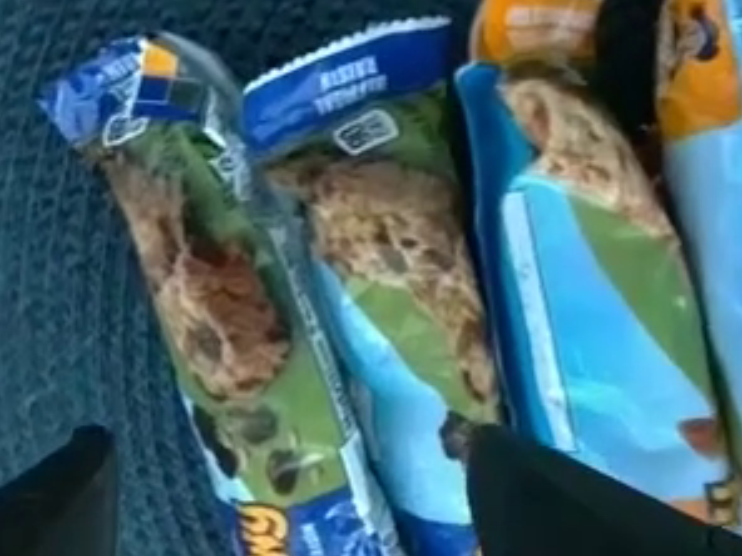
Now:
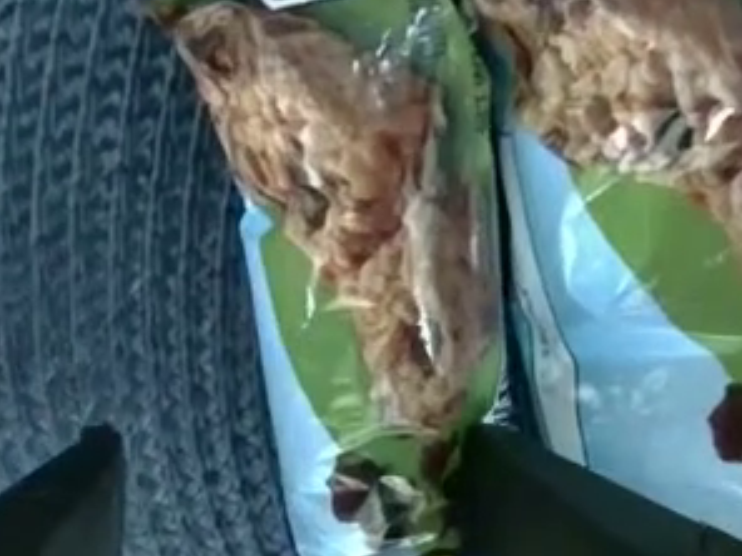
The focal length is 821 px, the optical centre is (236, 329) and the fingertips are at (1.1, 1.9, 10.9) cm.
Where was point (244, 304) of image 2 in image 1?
[162, 354]
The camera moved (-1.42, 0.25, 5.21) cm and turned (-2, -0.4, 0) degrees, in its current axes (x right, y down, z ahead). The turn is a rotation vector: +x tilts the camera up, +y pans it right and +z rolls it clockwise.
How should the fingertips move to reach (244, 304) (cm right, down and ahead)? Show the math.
In image 1: (162, 354)
Lens distortion: small
Without the rotation = (162, 354) rotated by (2, 0.4, 0) degrees = (168, 325)
Disparity in x = 168 - 244 = -76 px
Pixels from centre = 168 - 236 = -68 px
Depth = (focal length × move right - pixels from centre × move ahead) / disparity = (821 × (-1.42) - (-68) × 5.21) / (-76) = (-1165.82 - (-354.28)) / (-76) = -811.54 / (-76) = 10.7 cm
Right of the camera = (x - centre x) × depth / focal length = (244 - 236) × 10.7 / 821 = 0.1 cm
Down from the camera = (y - centre y) × depth / focal length = (304 - 329) × 10.7 / 821 = -0.3 cm
Offset = (right, down, depth) - fingertips = (0.1, -0.3, 10.7) - (1.1, 1.9, 10.9) = (-1.0, -2.2, -0.2) cm
If I closed now, would that point be between the fingertips? no
